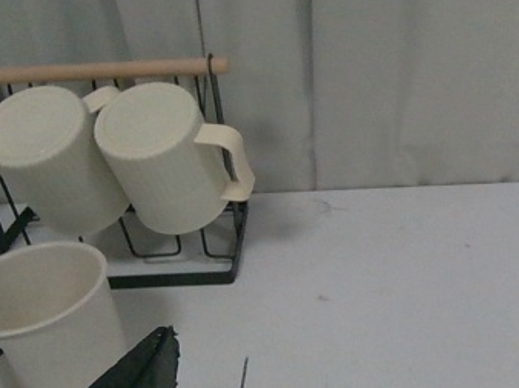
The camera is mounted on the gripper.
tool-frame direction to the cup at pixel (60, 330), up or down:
down
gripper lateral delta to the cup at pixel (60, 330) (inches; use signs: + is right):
-7.2
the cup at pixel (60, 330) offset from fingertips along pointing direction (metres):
0.196
